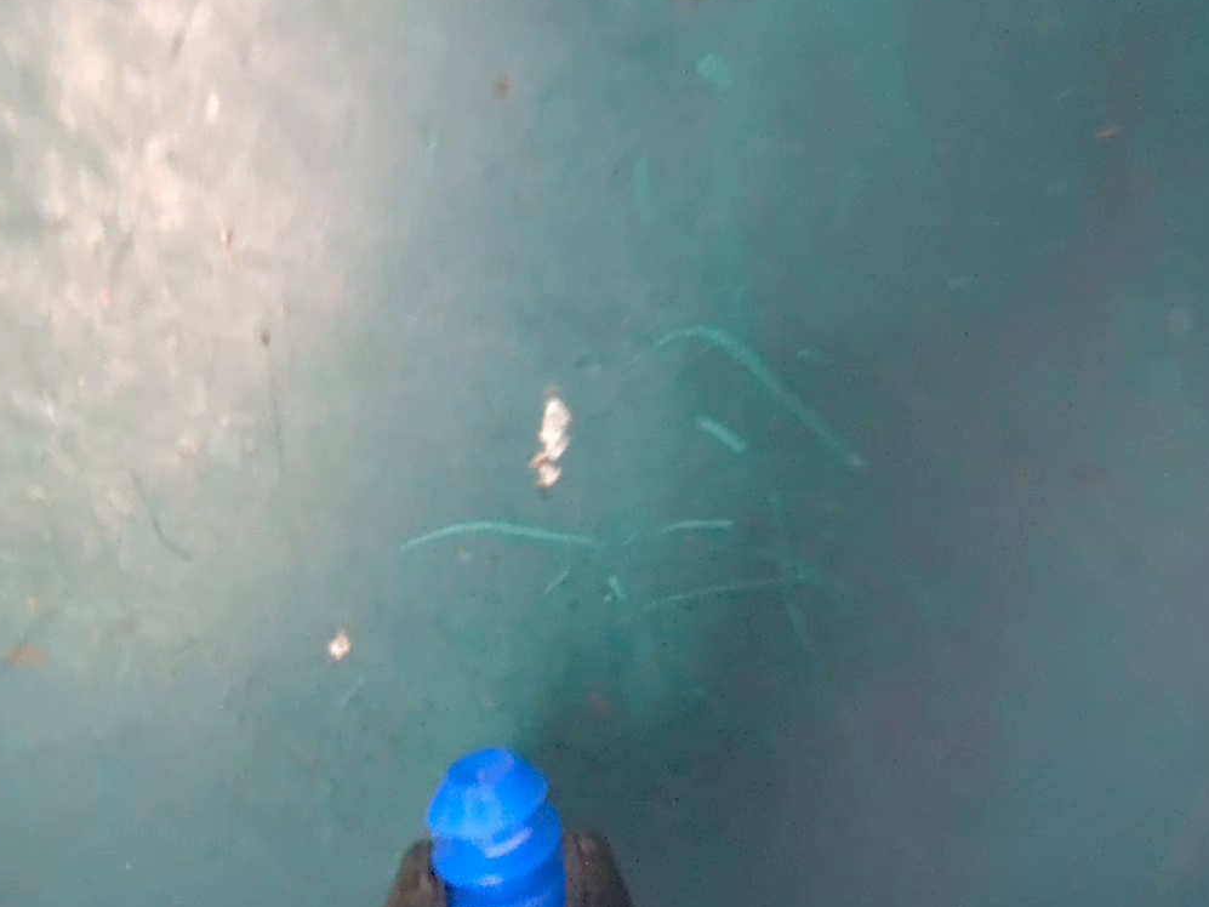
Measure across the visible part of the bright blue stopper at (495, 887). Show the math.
True size ~ 1.2 cm
Opposite edges: (447, 894), (564, 879)
Size in pixels = sqrt((564 - 447)**2 + (894 - 879)**2) = 118 px
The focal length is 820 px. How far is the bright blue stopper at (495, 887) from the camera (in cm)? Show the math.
Distance from the camera = focal length * true size / size in pixels = 820 * 1.2 / 118 = 8.3 cm
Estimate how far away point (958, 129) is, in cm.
12.4
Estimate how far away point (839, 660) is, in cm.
12.9
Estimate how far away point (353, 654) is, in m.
0.12
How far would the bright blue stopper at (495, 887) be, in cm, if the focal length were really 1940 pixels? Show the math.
Distance from the camera = focal length * true size / size in pixels = 1940 * 1.2 / 118 = 19.7 cm
